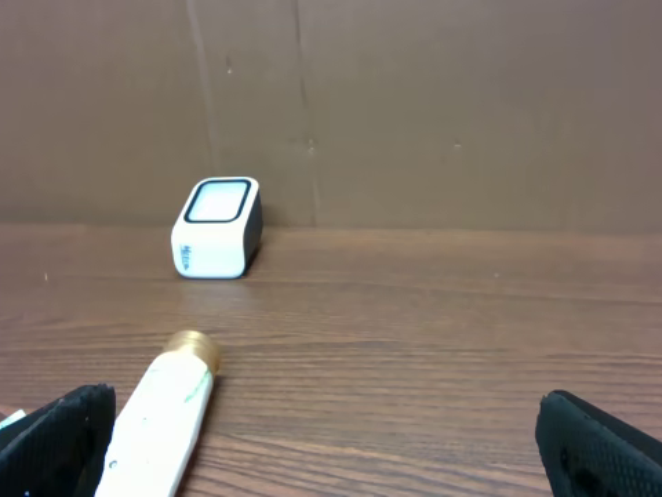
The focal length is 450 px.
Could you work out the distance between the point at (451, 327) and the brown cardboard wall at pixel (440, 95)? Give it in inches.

11.7 inches

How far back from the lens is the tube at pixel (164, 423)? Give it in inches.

11.6 inches

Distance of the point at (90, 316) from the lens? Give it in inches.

18.9 inches

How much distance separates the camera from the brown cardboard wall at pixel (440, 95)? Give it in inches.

21.9 inches

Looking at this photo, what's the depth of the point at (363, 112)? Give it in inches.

23.1 inches

